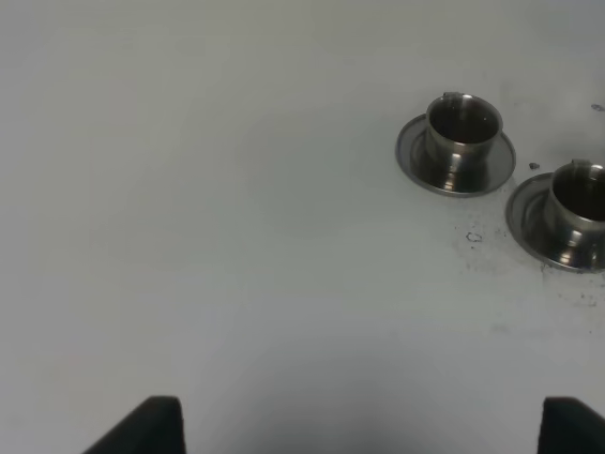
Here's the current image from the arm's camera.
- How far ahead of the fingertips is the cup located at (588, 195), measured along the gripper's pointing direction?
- 0.343 meters.
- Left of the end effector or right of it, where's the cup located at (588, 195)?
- Right.
